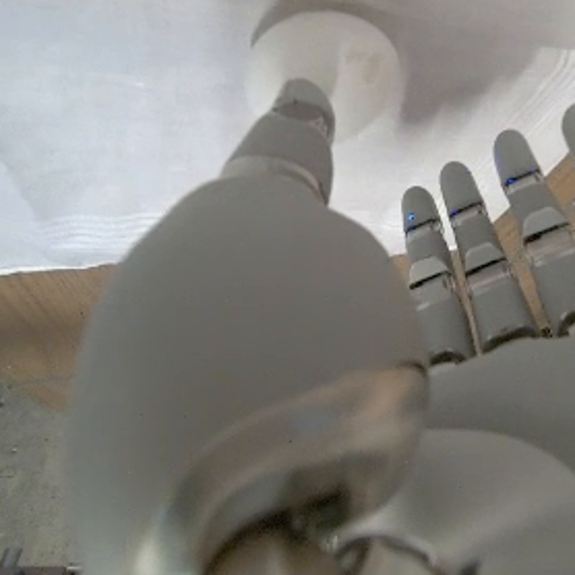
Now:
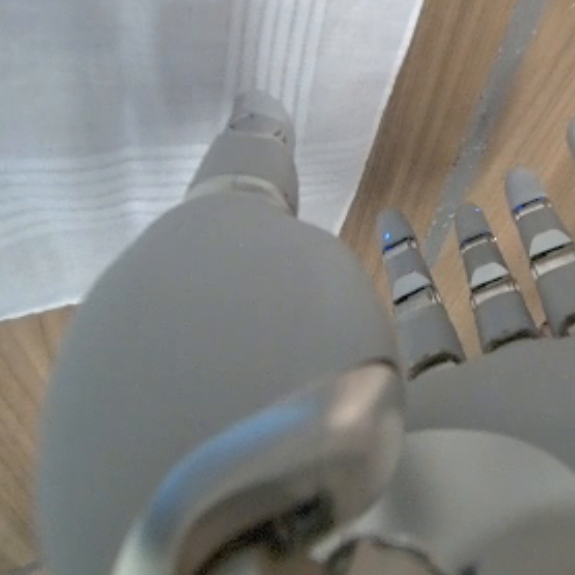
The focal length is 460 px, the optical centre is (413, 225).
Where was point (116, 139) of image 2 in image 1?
[390, 203]
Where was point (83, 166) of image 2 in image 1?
[373, 210]
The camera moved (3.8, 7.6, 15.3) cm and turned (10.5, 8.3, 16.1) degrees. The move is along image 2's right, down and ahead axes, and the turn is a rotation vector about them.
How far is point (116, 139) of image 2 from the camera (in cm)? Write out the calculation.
Match in image 1: (390, 203)
Lens distortion: small, but non-square pixels can throw off triangulation
Depth ≈ 14.1 cm
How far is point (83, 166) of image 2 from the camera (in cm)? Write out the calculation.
Match in image 1: (373, 210)
Lens distortion: small
Without the rotation = (373, 210) rotated by (-10.5, -8.3, -16.1) degrees = (314, 316)
Disparity in x = 314 - 83 = 231 px
Pixels from centre = 314 - 413 = -99 px
Depth = (focal length · move right - pixels from centre · move ahead) / disparity = (460 · 3.8 - (-99) · 15.3) / 231 = (1748 - (-1514.7)) / 231 = 3262.7 / 231 = 14.1 cm
